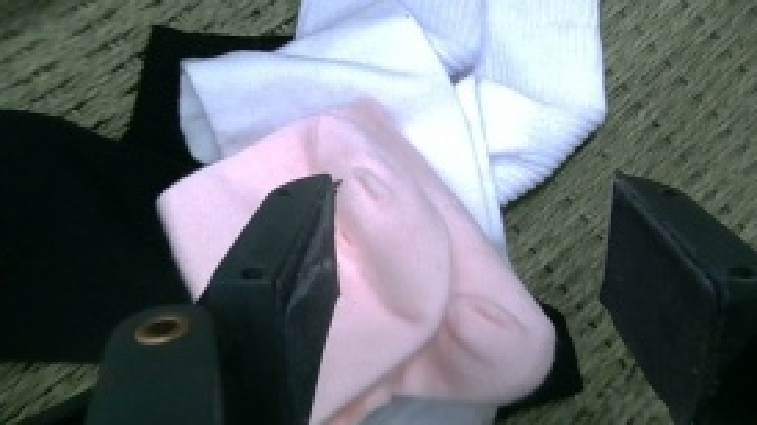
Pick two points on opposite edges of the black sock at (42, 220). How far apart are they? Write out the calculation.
True size ≈ 7.8 cm
Edge pixels: (37, 359), (47, 117)
Size in the image = √((47 - 37)² + (359 - 117)²) = 242 px
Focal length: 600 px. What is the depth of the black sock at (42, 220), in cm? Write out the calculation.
Distance from the camera = focal length · true size / size in the image = 600 · 7.8 / 242 = 19.3 cm
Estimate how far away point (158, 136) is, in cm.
20.9
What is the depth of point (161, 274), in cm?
19.9
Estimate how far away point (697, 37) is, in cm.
26.0
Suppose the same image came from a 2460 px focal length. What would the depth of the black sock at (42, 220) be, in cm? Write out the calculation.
Distance from the camera = focal length · true size / size in the image = 2460 · 7.8 / 242 = 79.3 cm
